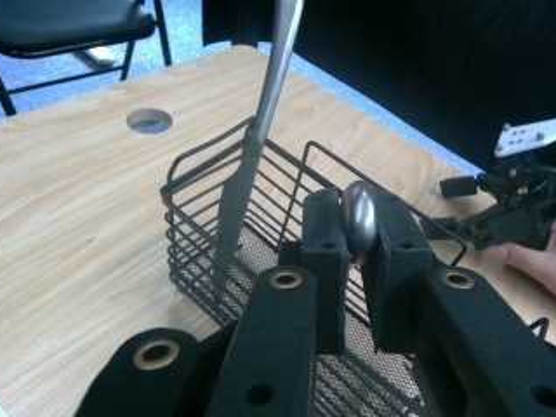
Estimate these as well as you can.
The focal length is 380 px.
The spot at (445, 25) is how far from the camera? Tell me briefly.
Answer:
The depth of the spot at (445, 25) is 113.4 cm.
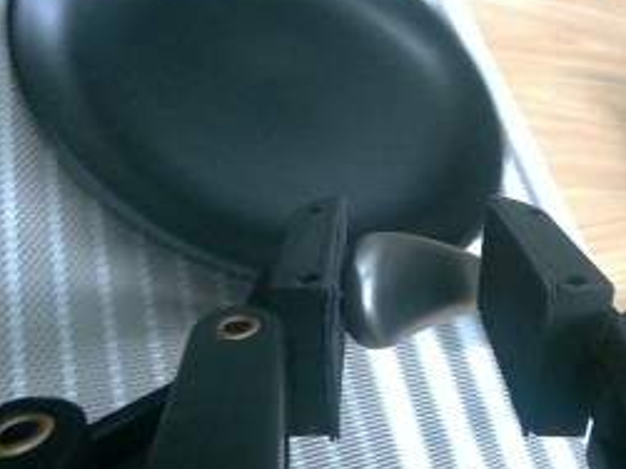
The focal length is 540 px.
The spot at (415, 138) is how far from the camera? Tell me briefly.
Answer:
The depth of the spot at (415, 138) is 26.1 cm.
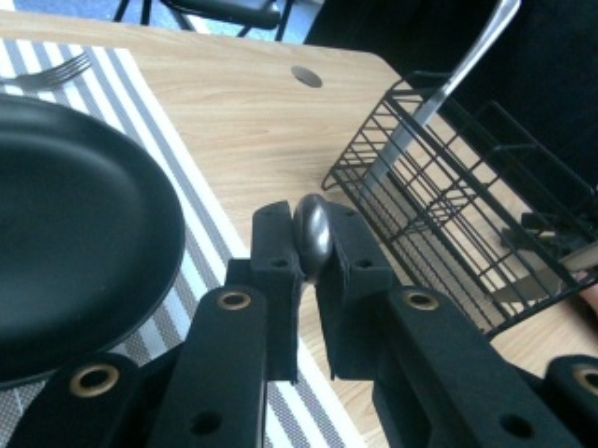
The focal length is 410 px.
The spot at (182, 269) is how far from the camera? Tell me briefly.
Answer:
The depth of the spot at (182, 269) is 28.8 cm.
